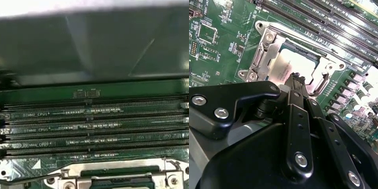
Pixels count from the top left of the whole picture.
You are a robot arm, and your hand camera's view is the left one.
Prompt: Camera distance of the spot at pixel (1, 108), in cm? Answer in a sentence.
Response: Its depth is about 18.0 centimeters.

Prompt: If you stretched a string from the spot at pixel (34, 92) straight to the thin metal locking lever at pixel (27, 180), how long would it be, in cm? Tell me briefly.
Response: 5.8 centimeters or so.

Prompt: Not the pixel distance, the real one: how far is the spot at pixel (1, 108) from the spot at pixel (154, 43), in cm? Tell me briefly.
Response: 12.0 centimeters or so.

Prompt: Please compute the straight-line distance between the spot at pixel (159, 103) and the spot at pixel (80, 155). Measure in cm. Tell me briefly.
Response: Roughly 6.3 centimeters in a straight line.

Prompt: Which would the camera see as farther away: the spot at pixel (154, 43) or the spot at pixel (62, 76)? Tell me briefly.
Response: The spot at pixel (62, 76), by depth.

